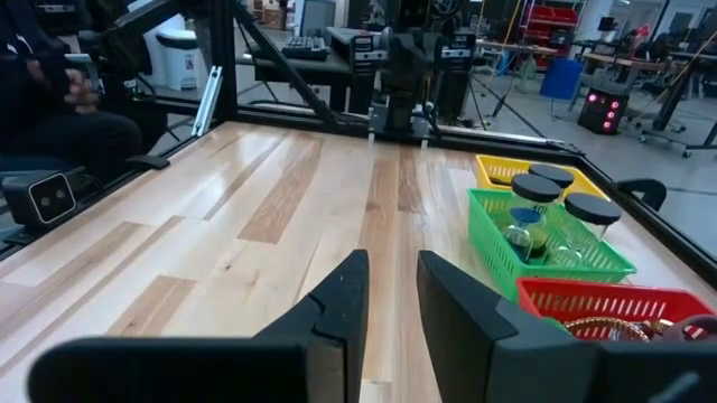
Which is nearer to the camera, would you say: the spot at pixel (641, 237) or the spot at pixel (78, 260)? The spot at pixel (78, 260).
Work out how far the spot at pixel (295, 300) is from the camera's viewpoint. Approx. 0.330 meters.
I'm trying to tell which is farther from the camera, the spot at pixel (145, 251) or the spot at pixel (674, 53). The spot at pixel (674, 53).
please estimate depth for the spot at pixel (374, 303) Approx. 0.336 meters.
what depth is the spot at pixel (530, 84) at Approx. 4.891 meters.
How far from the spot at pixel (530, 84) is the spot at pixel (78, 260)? Approx. 5.488 meters.
